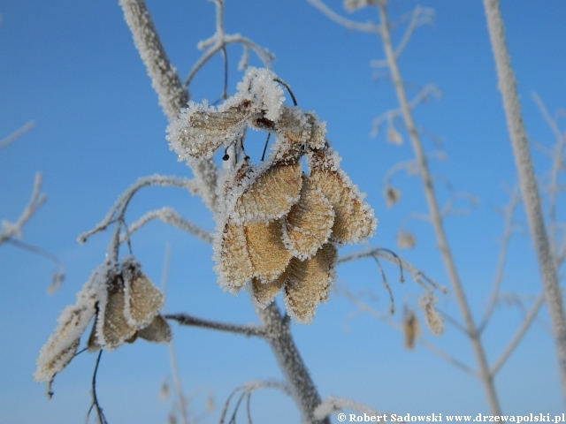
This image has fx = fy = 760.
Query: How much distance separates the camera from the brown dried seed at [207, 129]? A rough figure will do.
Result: approximately 25 cm
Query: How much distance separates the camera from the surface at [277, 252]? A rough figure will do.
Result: approximately 27 cm
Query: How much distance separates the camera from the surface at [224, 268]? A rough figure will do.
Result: approximately 27 cm
